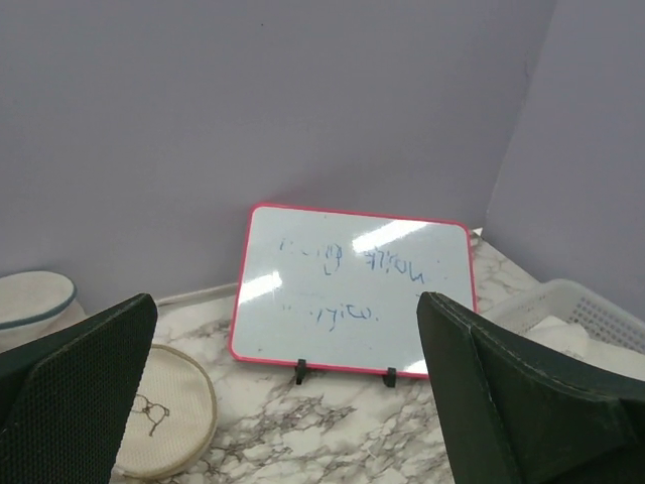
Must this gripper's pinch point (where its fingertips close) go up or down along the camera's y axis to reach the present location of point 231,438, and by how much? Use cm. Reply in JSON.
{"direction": "down", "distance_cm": 26.3}

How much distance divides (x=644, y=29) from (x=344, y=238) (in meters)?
0.629

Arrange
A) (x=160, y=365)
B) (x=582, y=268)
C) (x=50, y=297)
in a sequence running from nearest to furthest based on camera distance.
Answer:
(x=160, y=365), (x=50, y=297), (x=582, y=268)

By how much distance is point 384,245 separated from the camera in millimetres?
813

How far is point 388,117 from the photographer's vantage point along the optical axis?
34.45 inches

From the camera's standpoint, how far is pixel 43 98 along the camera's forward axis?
598 mm

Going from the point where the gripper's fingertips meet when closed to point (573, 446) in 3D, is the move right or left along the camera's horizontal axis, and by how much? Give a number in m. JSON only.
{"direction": "right", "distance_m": 0.050}

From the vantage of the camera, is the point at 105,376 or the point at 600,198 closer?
the point at 105,376

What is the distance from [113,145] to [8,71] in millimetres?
160

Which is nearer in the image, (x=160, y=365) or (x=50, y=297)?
(x=160, y=365)

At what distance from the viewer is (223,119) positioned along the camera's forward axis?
72.8 centimetres

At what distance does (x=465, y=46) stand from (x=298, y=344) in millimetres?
653

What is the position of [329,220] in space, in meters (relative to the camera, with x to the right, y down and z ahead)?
(0.012, -0.041, 0.827)

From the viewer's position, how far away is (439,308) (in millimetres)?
128

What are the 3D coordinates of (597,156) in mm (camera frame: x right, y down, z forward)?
(544, -169, 881)

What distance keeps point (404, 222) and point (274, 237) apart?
24.8cm

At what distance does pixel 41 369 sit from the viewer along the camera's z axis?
81 millimetres

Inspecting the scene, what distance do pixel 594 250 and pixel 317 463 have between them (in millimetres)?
714

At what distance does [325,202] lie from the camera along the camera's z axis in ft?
3.000

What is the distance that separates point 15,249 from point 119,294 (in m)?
0.191

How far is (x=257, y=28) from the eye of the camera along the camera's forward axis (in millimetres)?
677

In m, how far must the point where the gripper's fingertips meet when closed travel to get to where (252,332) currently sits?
0.594

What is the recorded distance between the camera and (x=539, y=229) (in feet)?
3.373

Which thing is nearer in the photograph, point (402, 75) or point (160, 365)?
point (160, 365)

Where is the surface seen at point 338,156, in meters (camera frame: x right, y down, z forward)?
(0.030, -0.168, 0.869)

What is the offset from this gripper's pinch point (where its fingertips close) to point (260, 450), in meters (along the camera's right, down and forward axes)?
(-0.076, 0.275, 0.462)

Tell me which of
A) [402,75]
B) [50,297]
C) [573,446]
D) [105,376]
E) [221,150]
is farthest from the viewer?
[402,75]
